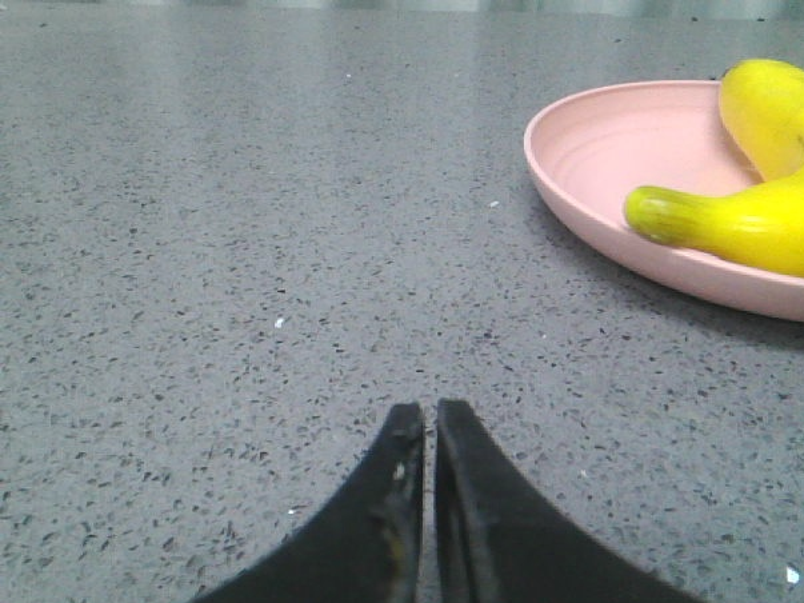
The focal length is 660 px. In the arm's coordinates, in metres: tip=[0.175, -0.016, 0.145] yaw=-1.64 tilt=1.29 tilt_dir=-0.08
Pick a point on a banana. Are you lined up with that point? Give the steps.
Banana: at (766, 214)
Spot straight below the gripper: (409, 595)
Gap right in the picture ≈ 0.103 m
Gap up in the picture ≈ 0.102 m
Picture right, in the arm's axes = (cos(yaw), sin(yaw)) = (cos(-1.64), sin(-1.64)) = (-0.069, -0.998)
Picture up, in the arm's axes = (-sin(yaw), cos(yaw)) = (0.998, -0.069)
Move = gap right × picture right + gap up × picture up = 0.103 × (-0.069, -0.998) + 0.102 × (0.998, -0.069) = (0.095, -0.110) m
Goal = tip + move = (0.175, -0.016) + (0.095, -0.110) = (0.270, -0.126) m
Distance to move = √(0.095² + (-0.110)²) = 0.145 m
Lined up (within 0.02 m)? 0.145 ≥ 0.02, so no
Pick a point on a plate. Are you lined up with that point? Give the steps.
Plate: at (600, 160)
Spot straight below the gripper: (409, 595)
Gap right in the picture ≈ 0.085 m
Gap up in the picture ≈ 0.215 m
Picture right, in the arm's axes = (cos(yaw), sin(yaw)) = (cos(-1.64), sin(-1.64)) = (-0.069, -0.998)
Picture up, in the arm's axes = (-sin(yaw), cos(yaw)) = (0.998, -0.069)
Move = gap right × picture right + gap up × picture up = 0.085 × (-0.069, -0.998) + 0.215 × (0.998, -0.069) = (0.209, -0.100) m
Goal = tip + move = (0.175, -0.016) + (0.209, -0.100) = (0.384, -0.116) m
Distance to move = √(0.209² + (-0.100)²) = 0.232 m
Lined up (within 0.02 m)? 0.232 ≥ 0.02, so no
